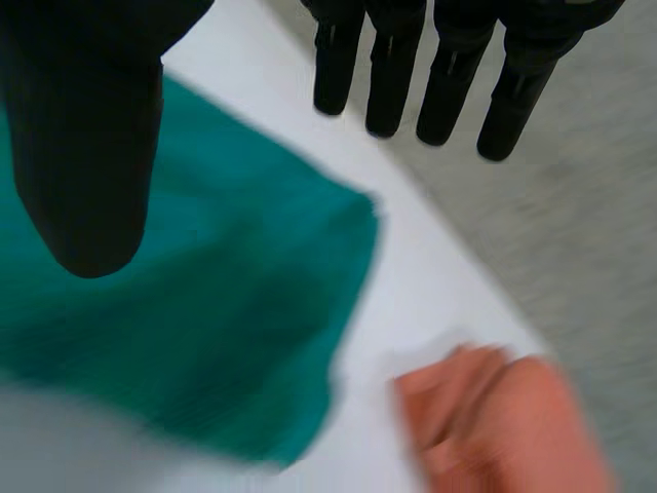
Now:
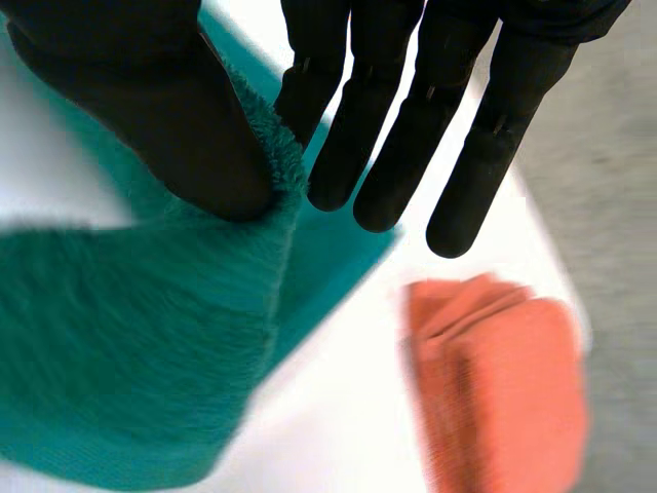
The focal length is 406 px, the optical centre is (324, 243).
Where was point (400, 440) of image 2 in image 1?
out of view
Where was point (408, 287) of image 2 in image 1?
[393, 382]
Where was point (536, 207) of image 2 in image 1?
[478, 262]
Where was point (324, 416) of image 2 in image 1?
out of view
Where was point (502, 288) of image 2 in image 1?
[485, 354]
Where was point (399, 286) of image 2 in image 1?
[384, 384]
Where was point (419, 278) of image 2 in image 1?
[401, 369]
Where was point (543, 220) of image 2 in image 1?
[488, 272]
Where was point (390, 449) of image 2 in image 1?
out of view
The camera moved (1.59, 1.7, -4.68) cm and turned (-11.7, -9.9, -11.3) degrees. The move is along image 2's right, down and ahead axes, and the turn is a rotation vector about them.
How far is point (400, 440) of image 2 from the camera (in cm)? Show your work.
Same point in image 1: out of view, so can't triangulate
Depth by eye ≈ 29.4 cm
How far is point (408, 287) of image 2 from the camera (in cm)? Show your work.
Same point in image 1: (393, 382)
Lens distortion: small
With the camera's turn undone = (393, 382) rotated by (11.7, 9.9, 11.3) degrees = (442, 316)
Parallax in x = 442 − 408 = 34 px
Pixels from centre = 442 − 324 = 118 px
Depth = (focal length × move right − pixels from centre × move ahead) ÷ parallax = (406 × 1.59 − 118 × (-4.68)) ÷ 34 = (645.54 − (-552.24)) ÷ 34 = 1197.78 ÷ 34 = 35.2 cm
